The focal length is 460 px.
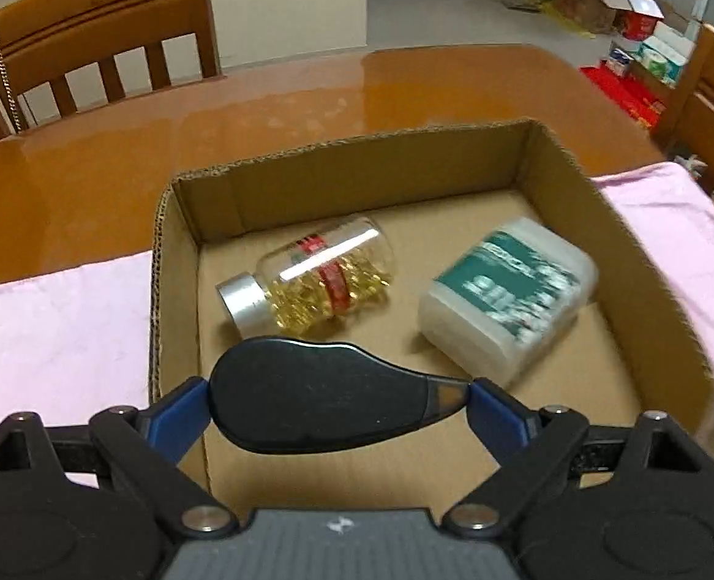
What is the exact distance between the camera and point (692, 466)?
0.219ft

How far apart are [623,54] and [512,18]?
142.4 centimetres

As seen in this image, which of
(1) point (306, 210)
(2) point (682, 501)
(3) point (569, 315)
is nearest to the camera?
(2) point (682, 501)

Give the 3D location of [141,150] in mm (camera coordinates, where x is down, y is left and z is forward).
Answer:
(-133, 205, 388)

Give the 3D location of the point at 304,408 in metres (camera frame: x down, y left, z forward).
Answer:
(0.037, 0.016, 0.138)

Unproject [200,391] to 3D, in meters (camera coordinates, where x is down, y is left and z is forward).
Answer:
(0.032, 0.049, 0.135)

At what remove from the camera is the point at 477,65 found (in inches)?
19.10

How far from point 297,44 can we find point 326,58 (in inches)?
65.38

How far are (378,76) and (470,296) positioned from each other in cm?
34.0

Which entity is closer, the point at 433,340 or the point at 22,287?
the point at 433,340

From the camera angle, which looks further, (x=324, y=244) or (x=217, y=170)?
(x=217, y=170)

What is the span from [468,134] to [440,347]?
144 mm

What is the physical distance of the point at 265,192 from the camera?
0.932ft

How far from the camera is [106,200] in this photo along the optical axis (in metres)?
0.348

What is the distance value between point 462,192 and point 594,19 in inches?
121.39

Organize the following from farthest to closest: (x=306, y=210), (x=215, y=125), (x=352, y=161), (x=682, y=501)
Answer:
(x=215, y=125)
(x=306, y=210)
(x=352, y=161)
(x=682, y=501)

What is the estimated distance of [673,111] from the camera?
44.5cm

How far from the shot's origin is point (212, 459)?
215 mm

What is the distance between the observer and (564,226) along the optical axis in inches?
11.27

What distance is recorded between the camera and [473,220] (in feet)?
1.039

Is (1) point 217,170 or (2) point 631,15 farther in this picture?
(2) point 631,15

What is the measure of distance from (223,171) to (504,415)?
21.5cm

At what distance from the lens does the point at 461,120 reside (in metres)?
0.412
